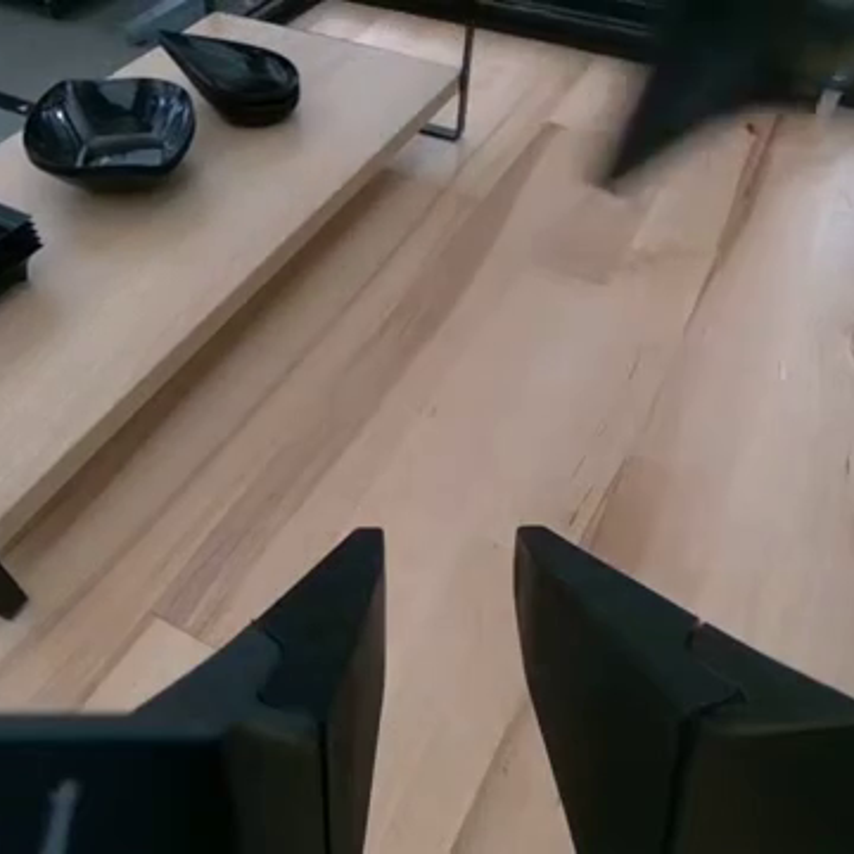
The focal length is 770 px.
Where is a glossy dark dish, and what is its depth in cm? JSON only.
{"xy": [107, 134], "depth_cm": 38.8}
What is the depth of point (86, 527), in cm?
32.5
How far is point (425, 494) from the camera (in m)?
0.334
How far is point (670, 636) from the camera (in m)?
0.071
